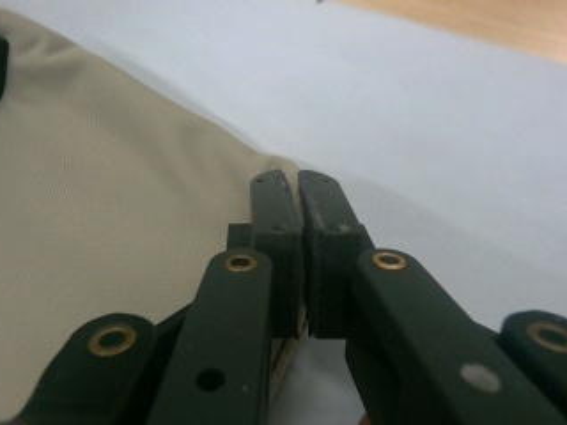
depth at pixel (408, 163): 0.122 m
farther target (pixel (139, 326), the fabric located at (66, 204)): the fabric located at (66, 204)
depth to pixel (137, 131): 0.124 m
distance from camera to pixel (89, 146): 0.125 m
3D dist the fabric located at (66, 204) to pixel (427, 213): 0.108 m
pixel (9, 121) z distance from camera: 0.137 m
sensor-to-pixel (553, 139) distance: 0.120 m
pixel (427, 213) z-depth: 0.114 m
